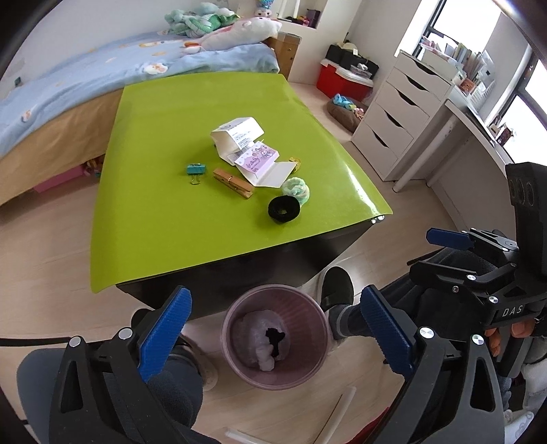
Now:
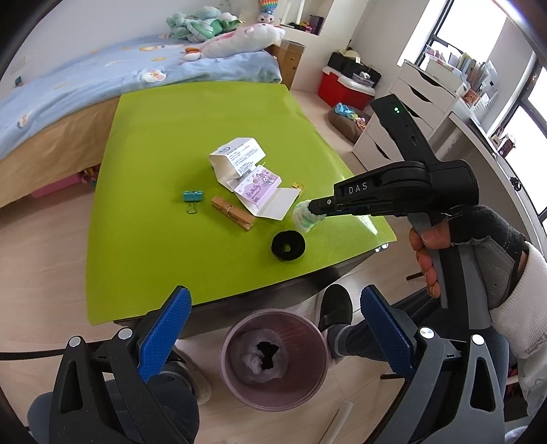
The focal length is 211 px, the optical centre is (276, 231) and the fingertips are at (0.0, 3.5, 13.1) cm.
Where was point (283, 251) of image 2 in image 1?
[280, 214]
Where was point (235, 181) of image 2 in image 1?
[235, 155]
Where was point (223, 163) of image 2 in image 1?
[224, 139]
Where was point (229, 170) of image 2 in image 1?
[229, 147]
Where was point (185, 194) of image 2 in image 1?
[188, 167]
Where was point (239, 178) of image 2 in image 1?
[239, 151]
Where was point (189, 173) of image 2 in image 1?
[192, 151]
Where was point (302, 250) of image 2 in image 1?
[297, 212]
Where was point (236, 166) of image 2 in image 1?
[236, 140]
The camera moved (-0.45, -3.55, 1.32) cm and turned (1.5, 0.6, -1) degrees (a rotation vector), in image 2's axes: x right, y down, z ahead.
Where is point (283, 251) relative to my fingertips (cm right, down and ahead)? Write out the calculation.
Same point in image 1: (280, 214)
Lens distortion: small
With the camera's turn undone = (280, 214) rotated by (-1.5, -0.6, 1) degrees = (278, 220)
Parallax in y = 220 − 251 = -31 px
Pixels from centre = 220 − 231 = -11 px
Depth = (focal length × move down − pixels from centre × move ahead) ÷ parallax = (211 × (-3.55) − (-11) × 1.32) ÷ (-31) = (-749.05 − (-14.52)) ÷ (-31) = -734.53 ÷ (-31) = 23.7 cm
Right of the camera = (x − centre x) × depth ÷ focal length = (283 − 276) × 23.7 ÷ 211 = 0.8 cm
Down from the camera = (y − centre y) × depth ÷ focal length = (251 − 231) × 23.7 ÷ 211 = 2.2 cm
Offset = (right, down, depth) − fingertips = (0.8, 2.2, 23.7) − (0.0, 3.5, 13.1) = (0.8, -1.3, 10.6) cm
Between the fingers? no
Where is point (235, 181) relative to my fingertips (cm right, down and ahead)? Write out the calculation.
Same point in image 1: (235, 155)
Lens distortion: too large to triangulate
Depth by eye ≈ 27.3 cm
Right of the camera ≈ -5.4 cm
Down from the camera ≈ -6.7 cm
Offset = (right, down, depth) − fingertips = (-5.4, -6.7, 27.3) − (0.0, 3.5, 13.1) = (-5.4, -10.2, 14.2) cm
Between the fingers? no
